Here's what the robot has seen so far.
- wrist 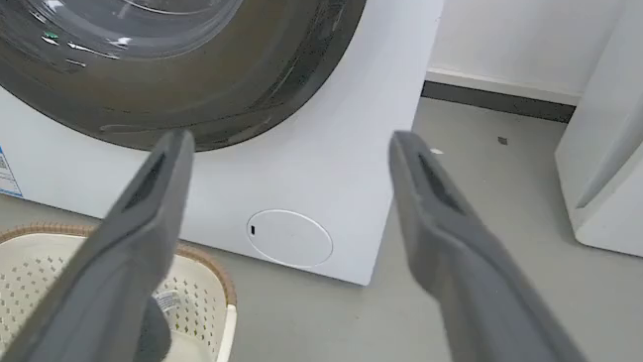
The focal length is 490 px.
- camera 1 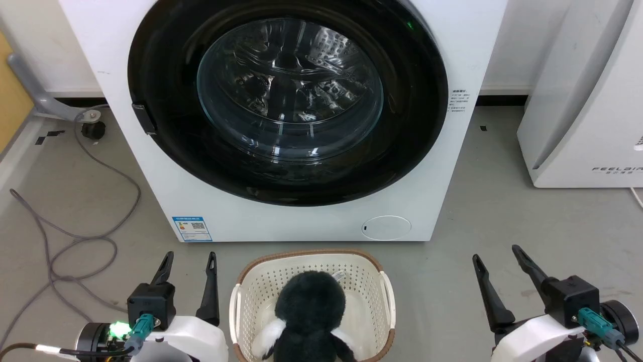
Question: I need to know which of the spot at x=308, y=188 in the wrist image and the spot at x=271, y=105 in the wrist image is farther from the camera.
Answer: spot at x=308, y=188 in the wrist image

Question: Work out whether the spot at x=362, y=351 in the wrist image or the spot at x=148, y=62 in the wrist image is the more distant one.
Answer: spot at x=362, y=351 in the wrist image

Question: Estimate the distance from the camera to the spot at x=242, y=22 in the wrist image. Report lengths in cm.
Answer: 41.1

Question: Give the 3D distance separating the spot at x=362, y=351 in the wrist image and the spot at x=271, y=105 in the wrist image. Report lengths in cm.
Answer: 35.7

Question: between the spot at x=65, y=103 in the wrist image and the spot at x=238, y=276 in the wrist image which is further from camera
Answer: spot at x=238, y=276 in the wrist image

